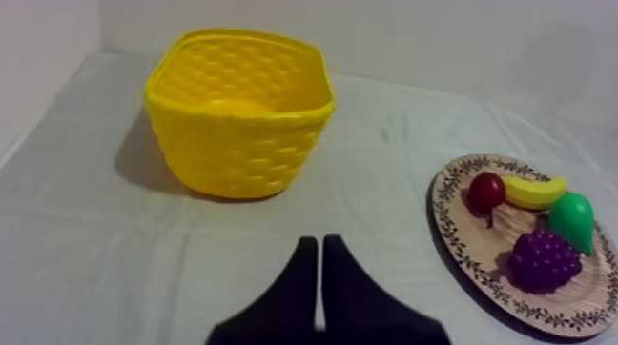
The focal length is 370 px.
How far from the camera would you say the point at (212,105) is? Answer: roughly 523 millimeters
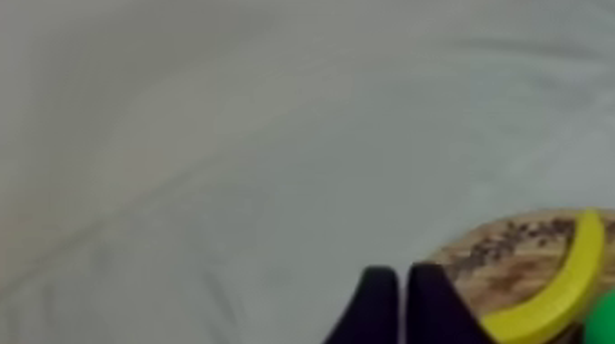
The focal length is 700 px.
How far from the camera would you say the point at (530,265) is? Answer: roughly 539 millimeters
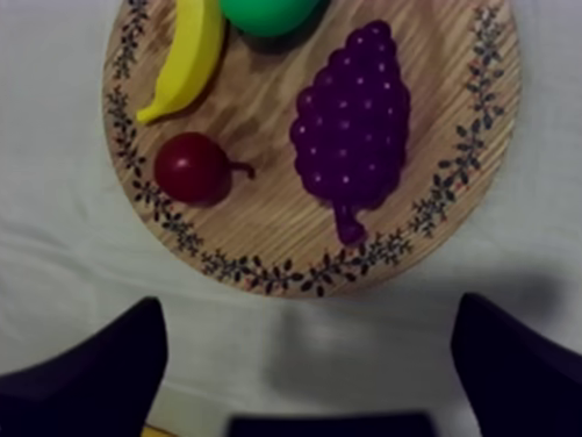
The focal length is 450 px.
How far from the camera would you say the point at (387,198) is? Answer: roughly 289 millimeters
